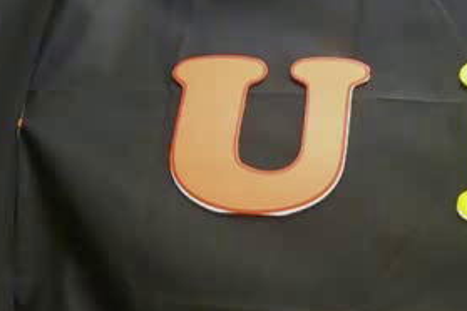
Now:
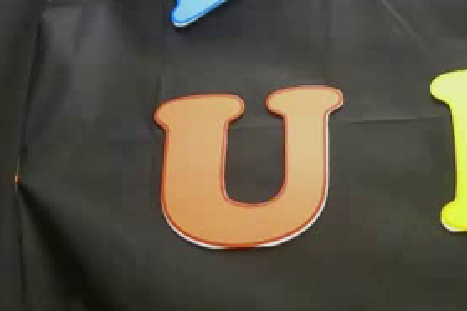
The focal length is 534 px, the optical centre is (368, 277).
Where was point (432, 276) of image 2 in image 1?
[441, 264]
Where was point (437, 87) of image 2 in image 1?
[466, 74]
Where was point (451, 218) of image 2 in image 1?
[466, 206]
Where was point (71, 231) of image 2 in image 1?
[71, 183]
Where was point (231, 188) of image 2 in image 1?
[245, 152]
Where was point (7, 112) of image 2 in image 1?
[20, 56]
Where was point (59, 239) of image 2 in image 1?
[58, 191]
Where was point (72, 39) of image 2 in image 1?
out of view
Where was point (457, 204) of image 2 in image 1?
out of view
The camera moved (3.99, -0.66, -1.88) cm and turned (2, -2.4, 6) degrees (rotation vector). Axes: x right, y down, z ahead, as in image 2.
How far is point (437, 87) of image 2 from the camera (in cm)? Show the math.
Match in image 1: (466, 74)
Lens distortion: too large to triangulate
Depth ≈ 78.7 cm
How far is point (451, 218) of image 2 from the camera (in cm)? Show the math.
Match in image 1: (466, 206)
Lens distortion: too large to triangulate
Depth ≈ 77.5 cm
